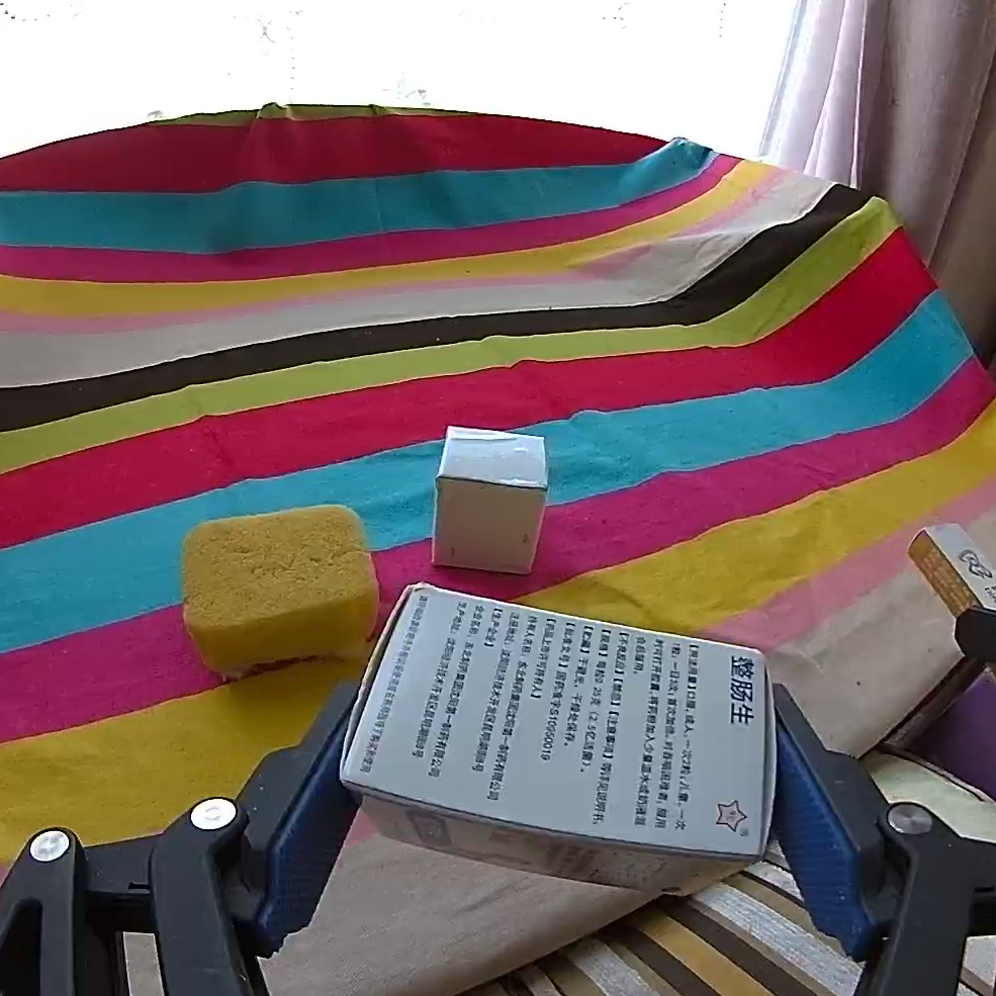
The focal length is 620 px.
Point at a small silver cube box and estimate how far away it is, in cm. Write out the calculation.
Pixel: (490, 496)
Edges: (482, 570), (497, 432)
Size in the image = √((497 − 482)² + (570 − 432)²) = 139 px
Physical size ≈ 5.4 cm
Depth = focal length × physical size ÷ size in the image = 620 × 5.4 ÷ 139 = 24.1 cm
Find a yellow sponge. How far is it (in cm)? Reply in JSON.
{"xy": [277, 587], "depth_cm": 18.3}
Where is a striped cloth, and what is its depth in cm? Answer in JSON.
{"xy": [367, 310], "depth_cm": 42.2}
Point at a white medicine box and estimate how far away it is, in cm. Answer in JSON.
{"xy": [570, 724], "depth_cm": 9.3}
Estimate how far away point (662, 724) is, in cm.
9.4
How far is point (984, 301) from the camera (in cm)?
84.3
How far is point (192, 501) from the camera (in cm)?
24.4
